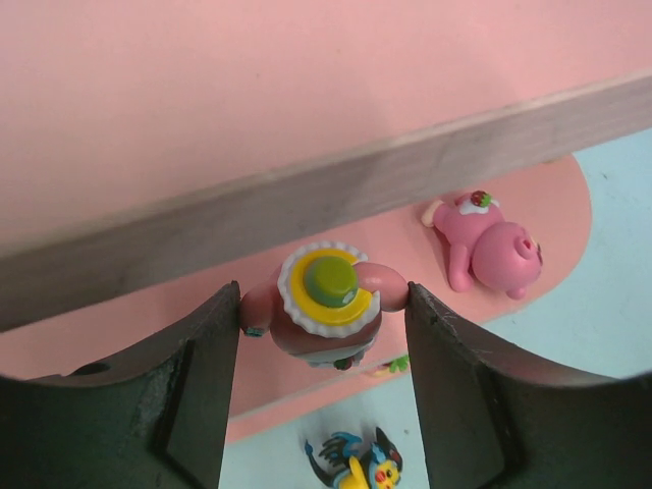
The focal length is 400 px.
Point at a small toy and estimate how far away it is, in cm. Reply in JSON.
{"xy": [324, 300], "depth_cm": 11.9}
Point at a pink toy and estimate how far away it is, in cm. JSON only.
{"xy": [490, 246], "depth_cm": 19.4}
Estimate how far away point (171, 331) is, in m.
0.10
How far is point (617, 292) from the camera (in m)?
0.43
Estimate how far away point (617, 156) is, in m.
0.52
